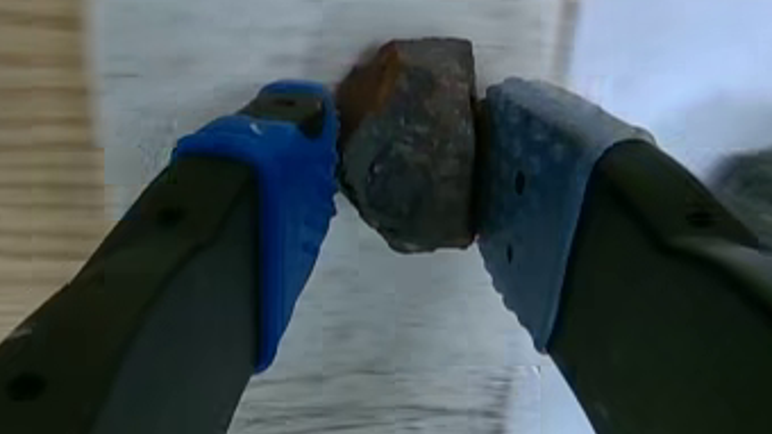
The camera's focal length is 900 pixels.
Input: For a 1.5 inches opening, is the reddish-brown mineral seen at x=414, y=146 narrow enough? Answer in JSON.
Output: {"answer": true}
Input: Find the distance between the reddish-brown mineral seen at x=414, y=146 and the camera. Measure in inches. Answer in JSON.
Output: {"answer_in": 5.1}
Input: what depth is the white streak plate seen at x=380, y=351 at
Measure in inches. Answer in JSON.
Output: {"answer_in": 5.4}
